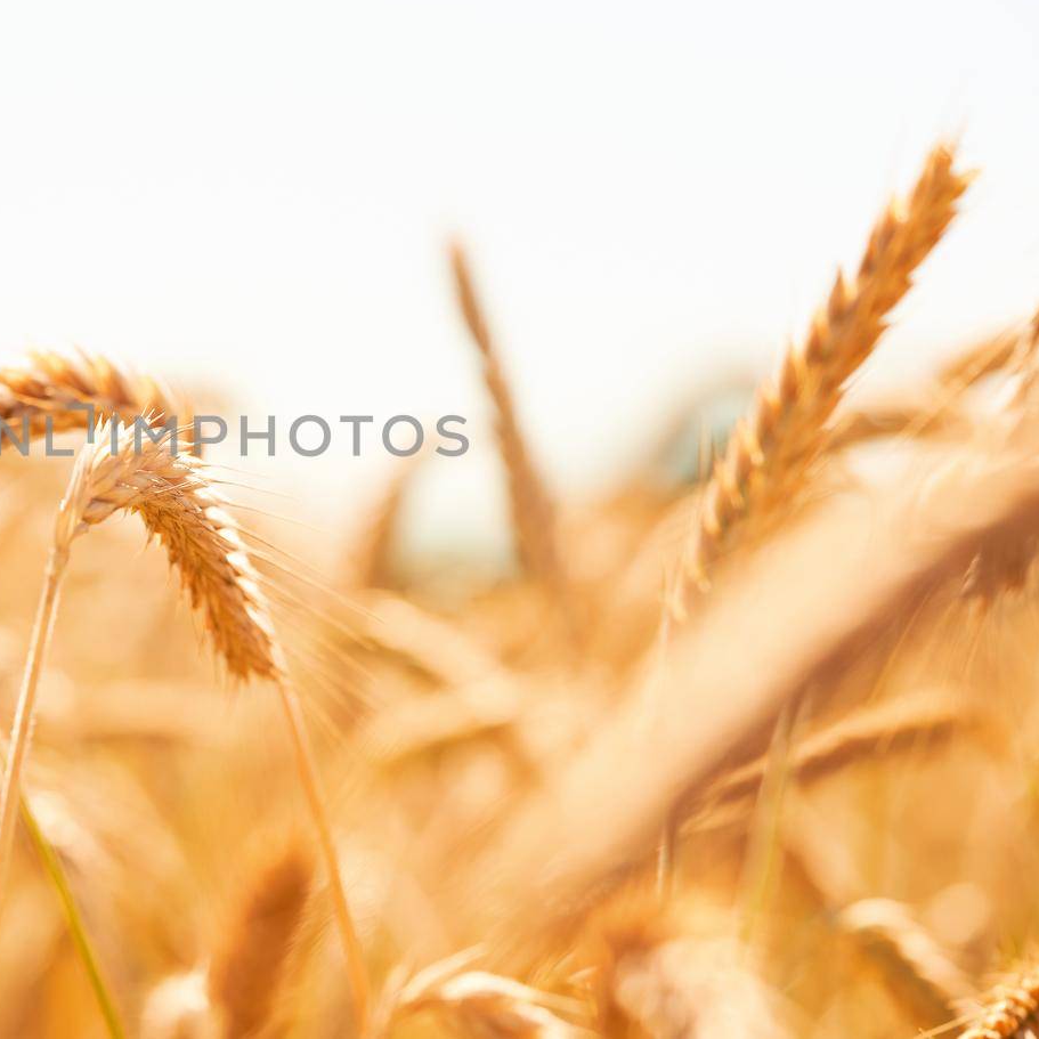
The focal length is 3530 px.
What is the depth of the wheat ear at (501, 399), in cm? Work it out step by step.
Opposite edges: (464, 248), (544, 591)
Actual span ~ 8.2 cm
Span in the image = sqrt((544 - 464)**2 + (591 - 248)**2) = 352 px
Depth = focal length * actual span / span in the image = 3530 * 8.2 / 352 = 82.2 cm
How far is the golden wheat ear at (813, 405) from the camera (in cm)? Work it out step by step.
Opposite edges: (956, 161), (666, 621)
Actual span ~ 10.9 cm
Span in the image = sqrt((956 - 666)**2 + (621 - 161)**2) = 544 px
Depth = focal length * actual span / span in the image = 3530 * 10.9 / 544 = 70.7 cm
